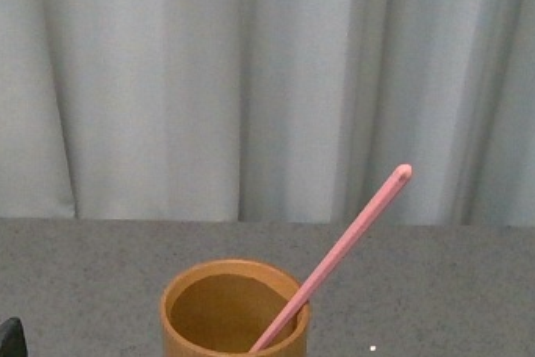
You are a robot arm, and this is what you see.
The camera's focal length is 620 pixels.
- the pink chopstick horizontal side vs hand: Right.
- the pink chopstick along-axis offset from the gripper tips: 187mm.
